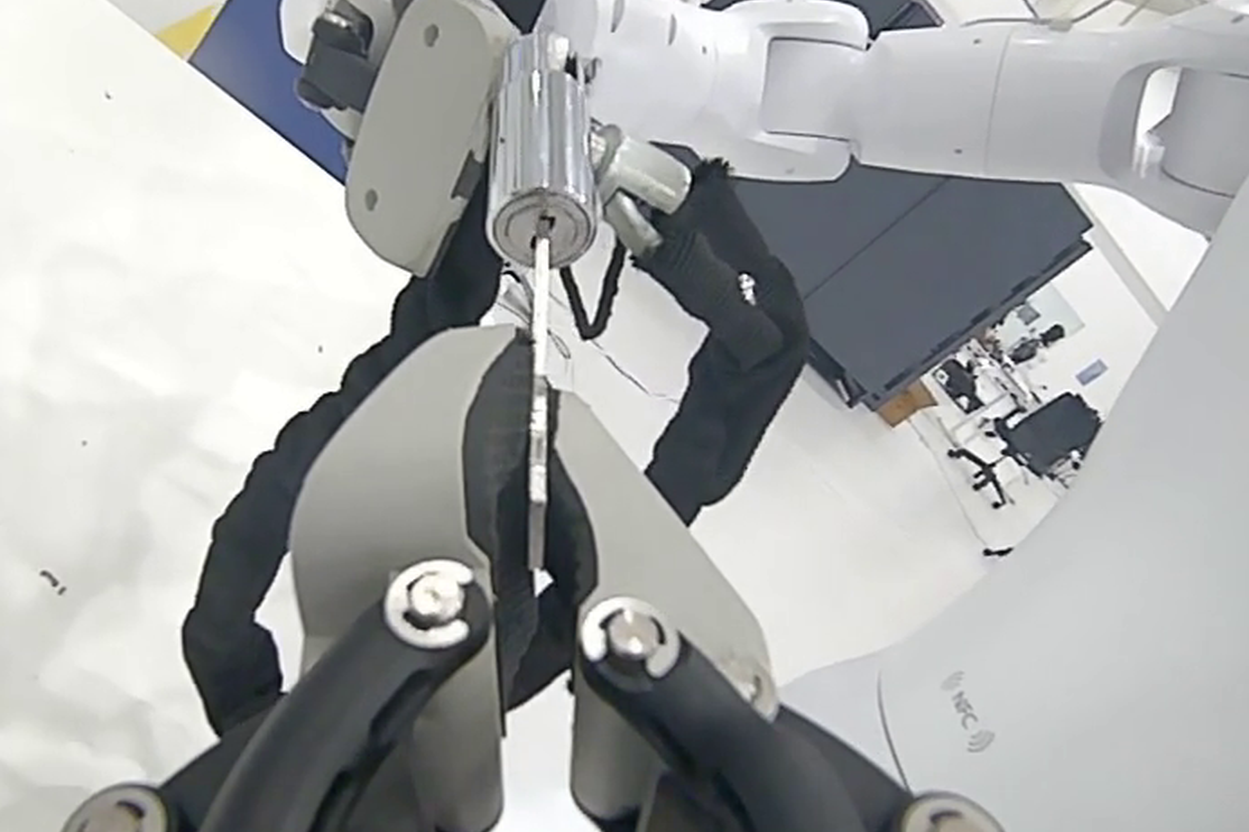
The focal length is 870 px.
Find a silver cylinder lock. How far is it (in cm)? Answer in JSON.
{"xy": [536, 157], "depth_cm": 14.8}
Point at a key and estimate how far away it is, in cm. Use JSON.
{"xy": [540, 459], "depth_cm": 11.8}
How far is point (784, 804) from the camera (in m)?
0.072
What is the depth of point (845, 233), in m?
4.246
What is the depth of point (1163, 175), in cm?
47.1
